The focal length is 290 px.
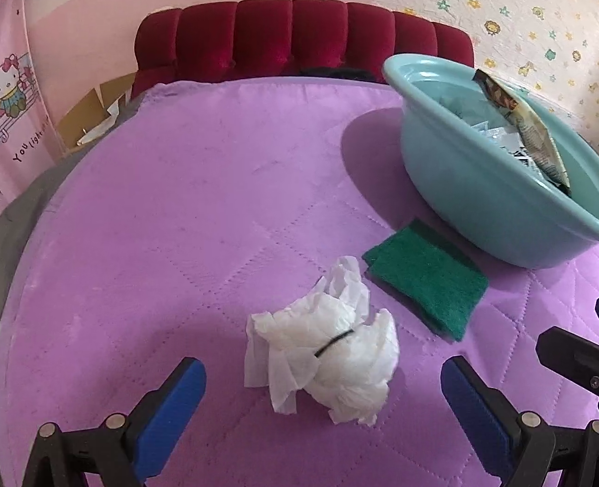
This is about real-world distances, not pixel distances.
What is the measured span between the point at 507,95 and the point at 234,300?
296 mm

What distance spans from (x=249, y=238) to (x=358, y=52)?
93.4 centimetres

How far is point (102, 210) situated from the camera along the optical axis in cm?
19.2

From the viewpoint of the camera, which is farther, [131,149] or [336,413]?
[131,149]

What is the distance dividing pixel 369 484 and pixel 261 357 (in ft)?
0.28

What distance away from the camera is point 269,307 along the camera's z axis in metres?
0.15

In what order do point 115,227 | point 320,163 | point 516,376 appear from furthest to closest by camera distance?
point 320,163 > point 115,227 > point 516,376

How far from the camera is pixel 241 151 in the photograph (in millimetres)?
242

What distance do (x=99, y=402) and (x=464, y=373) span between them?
0.584ft

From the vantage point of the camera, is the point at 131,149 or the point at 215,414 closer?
the point at 215,414

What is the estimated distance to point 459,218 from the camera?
18.1 centimetres

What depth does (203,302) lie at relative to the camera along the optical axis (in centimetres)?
15.4

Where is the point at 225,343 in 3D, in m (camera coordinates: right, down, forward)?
(-0.040, 0.052, 0.140)

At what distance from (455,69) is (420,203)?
0.19m

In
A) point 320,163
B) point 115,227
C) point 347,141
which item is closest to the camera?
point 115,227

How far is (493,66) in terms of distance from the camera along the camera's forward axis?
933 mm

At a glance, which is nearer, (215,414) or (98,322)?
(215,414)

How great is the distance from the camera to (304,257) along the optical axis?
178 millimetres

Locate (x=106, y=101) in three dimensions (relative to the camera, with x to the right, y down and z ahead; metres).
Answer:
(-0.824, -0.628, 0.900)

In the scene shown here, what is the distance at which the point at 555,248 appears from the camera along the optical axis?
0.13 metres

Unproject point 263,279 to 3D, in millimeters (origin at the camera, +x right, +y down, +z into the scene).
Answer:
(-21, 21, 166)

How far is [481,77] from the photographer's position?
20.1 cm

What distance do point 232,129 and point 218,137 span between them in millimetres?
19
